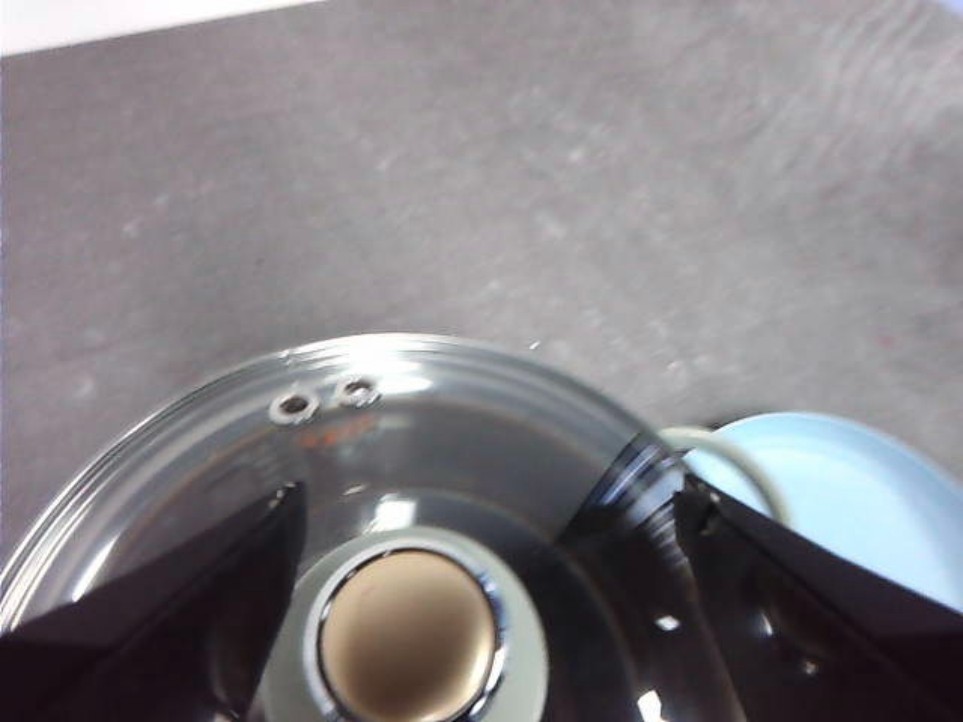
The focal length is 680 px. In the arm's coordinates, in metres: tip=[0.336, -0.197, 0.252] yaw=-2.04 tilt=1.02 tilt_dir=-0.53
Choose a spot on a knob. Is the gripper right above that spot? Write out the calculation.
Knob: pixel (410, 640)
Where the gripper would land: (478, 612)
Gap right in the picture ≈ -0.016 m
Gap up in the picture ≈ -0.007 m
Picture right, in the arm's axes = (cos(yaw), sin(yaw)) = (cos(-2.04), sin(-2.04)) = (-0.452, -0.892)
Picture up, in the arm's axes = (-sin(yaw), cos(yaw)) = (0.892, -0.452)
Move = gap right × picture right + gap up × picture up = -0.016 × (-0.452, -0.892) + (-0.007) × (0.892, -0.452) = (0.001, 0.017) m
Goal = tip + move = (0.336, -0.197) + (0.001, 0.017) = (0.337, -0.180) m
Distance to move = √(0.001² + 0.017²) = 0.017 m
Lined up (within 0.02 m)? 0.017 < 0.02, so yes
